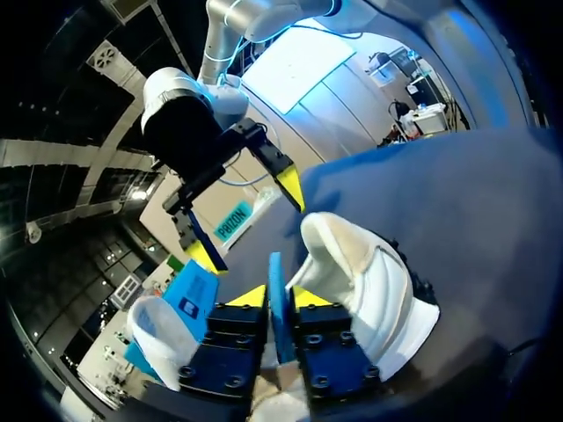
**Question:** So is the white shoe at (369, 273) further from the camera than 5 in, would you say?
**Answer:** no

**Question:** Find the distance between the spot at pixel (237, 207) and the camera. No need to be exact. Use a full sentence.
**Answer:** The range from the camera to the spot at pixel (237, 207) is 1.74 m.

